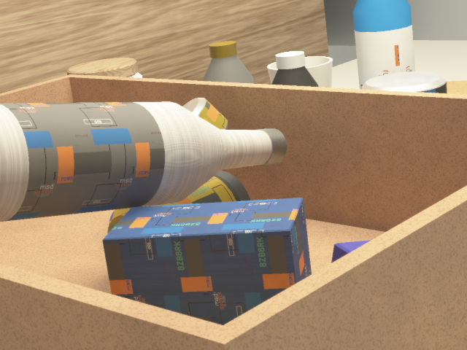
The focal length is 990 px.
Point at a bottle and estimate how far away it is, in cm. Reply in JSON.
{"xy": [115, 156], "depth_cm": 65.5}
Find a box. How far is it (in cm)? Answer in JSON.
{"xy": [209, 255], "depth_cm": 63.1}
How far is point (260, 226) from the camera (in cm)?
62.8
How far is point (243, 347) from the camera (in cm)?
39.3
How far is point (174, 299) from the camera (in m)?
0.645
